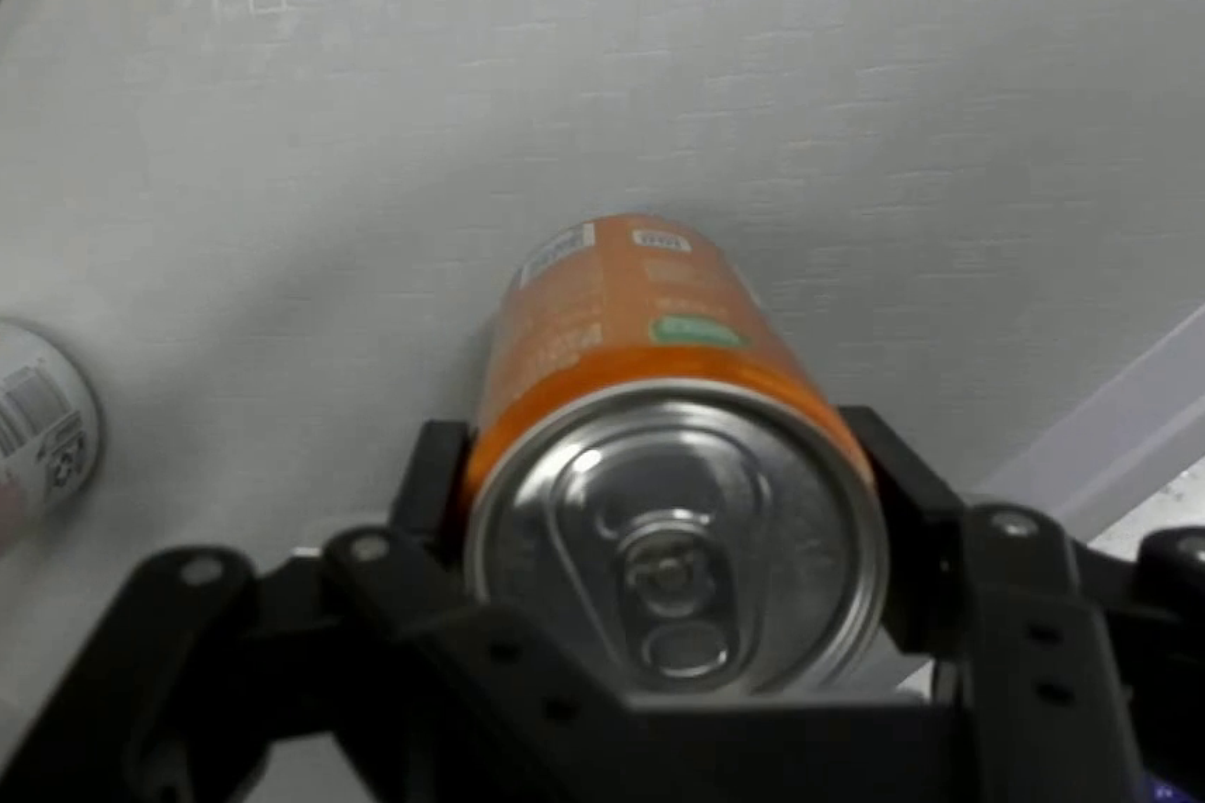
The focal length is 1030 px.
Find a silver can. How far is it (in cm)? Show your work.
Location: (674, 515)
Edge pixels: (529, 430), (860, 653)
Apparent size = sqrt((860 - 529)**2 + (653 - 430)**2) = 399 px
Actual size ~ 5.7 cm
Depth = focal length * actual size / apparent size = 1030 * 5.7 / 399 = 14.7 cm
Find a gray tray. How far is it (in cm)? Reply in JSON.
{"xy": [224, 100], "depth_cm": 25.4}
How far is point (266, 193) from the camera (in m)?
0.261
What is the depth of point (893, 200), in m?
0.242
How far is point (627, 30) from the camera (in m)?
0.237
